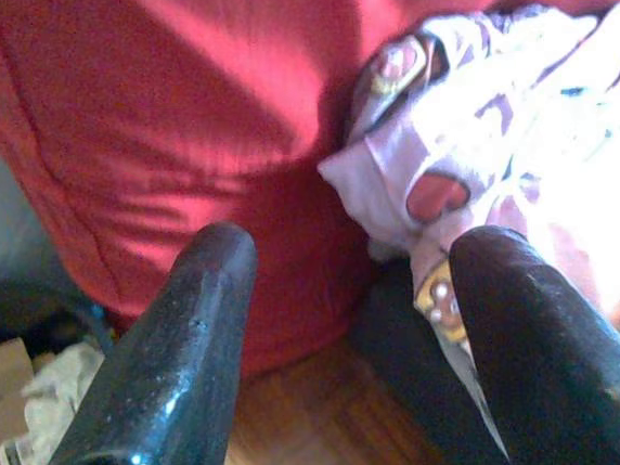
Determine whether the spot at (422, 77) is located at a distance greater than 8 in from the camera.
yes
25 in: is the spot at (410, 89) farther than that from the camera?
no
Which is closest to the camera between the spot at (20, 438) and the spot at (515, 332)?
the spot at (515, 332)
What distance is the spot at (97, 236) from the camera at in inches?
roughly 15.0 in
